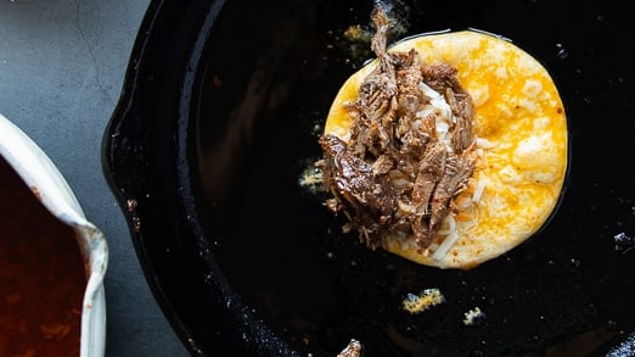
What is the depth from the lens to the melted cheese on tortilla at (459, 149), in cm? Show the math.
Opposite edges: (322, 149), (567, 149)
Physical span parallel to the image plane ≈ 12.2 cm
Span in pixels = 567 - 322 = 245 px
Focal length ≈ 1250 px
Distance from the camera = focal length · physical span / span in pixels = 1250 · 12.2 / 245 = 62.2 cm
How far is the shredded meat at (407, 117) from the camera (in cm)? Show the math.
Opposite edges: (446, 65), (369, 245)
Physical span parallel to the image plane ≈ 9.4 cm
Span in pixels = √((446 - 369)² + (245 - 65)²) = 196 px
Distance from the camera = focal length · physical span / span in pixels = 1250 · 9.4 / 196 = 59.9 cm
